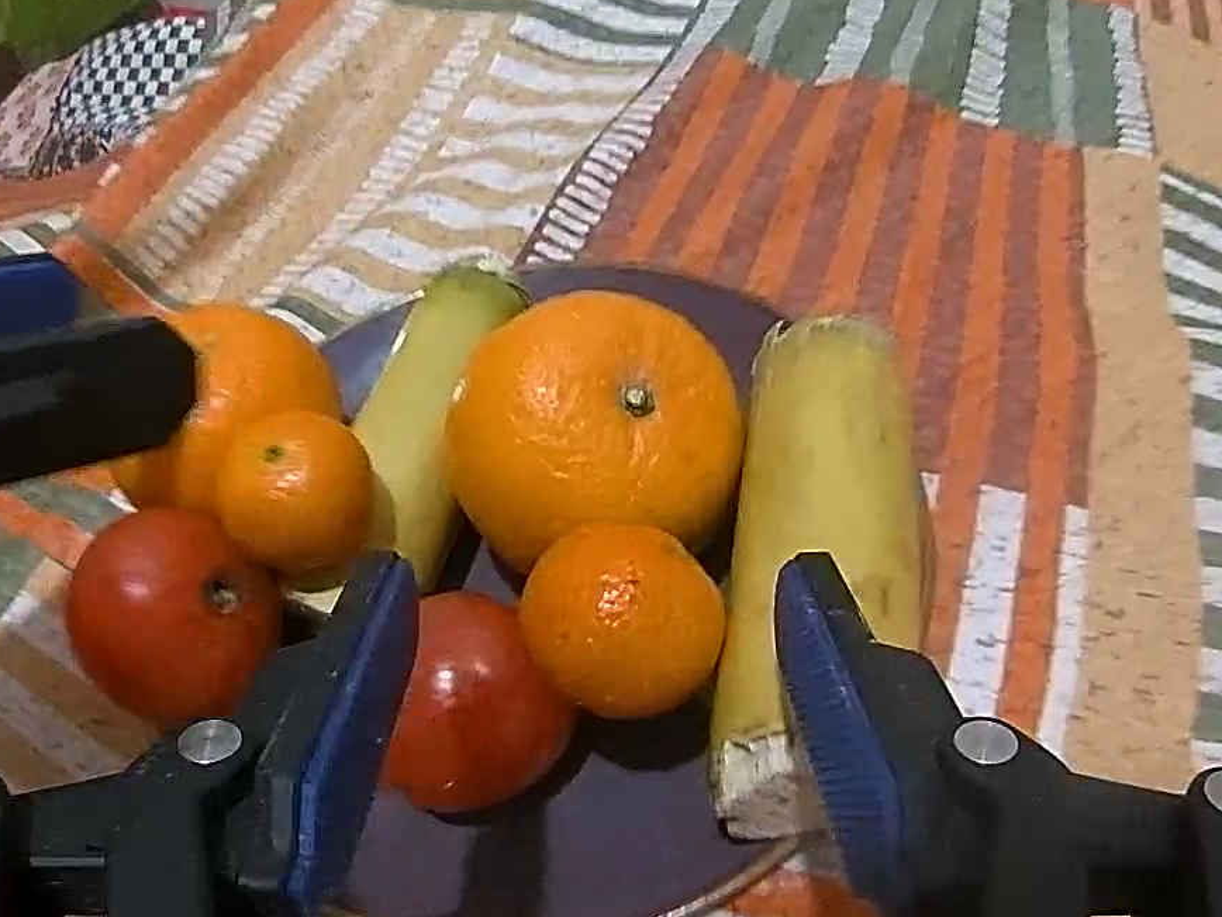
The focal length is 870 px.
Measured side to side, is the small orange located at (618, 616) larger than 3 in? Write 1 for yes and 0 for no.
0
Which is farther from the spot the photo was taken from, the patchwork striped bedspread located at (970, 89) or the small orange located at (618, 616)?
That would be the patchwork striped bedspread.
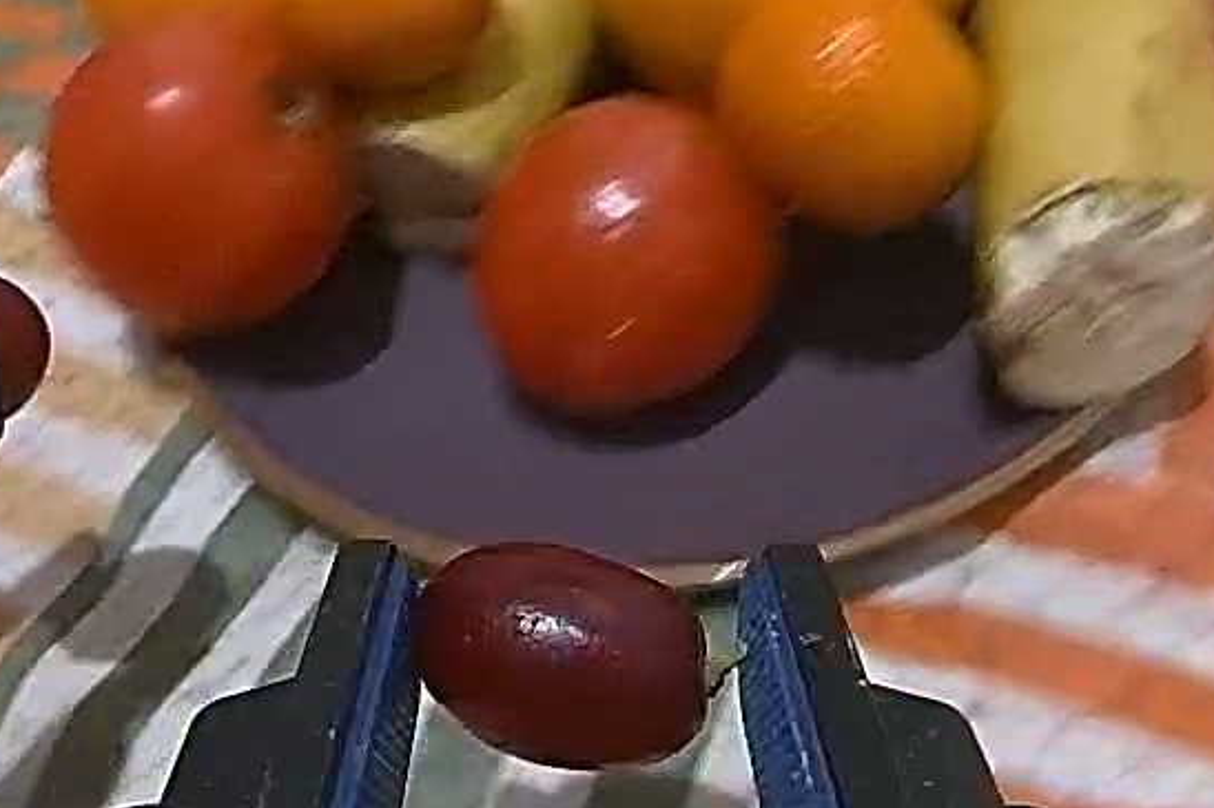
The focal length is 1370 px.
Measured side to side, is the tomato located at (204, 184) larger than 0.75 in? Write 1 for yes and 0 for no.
1
